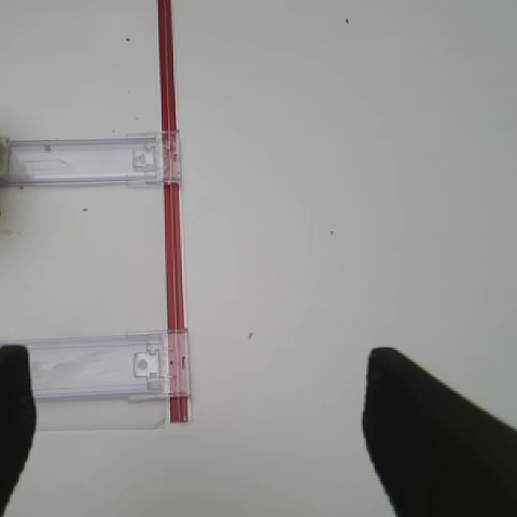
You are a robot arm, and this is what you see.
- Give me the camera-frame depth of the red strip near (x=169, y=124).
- Its depth is about 369 millimeters.
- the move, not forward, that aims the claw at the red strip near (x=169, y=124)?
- Just 19 millimeters to the left and 15 millimeters up.
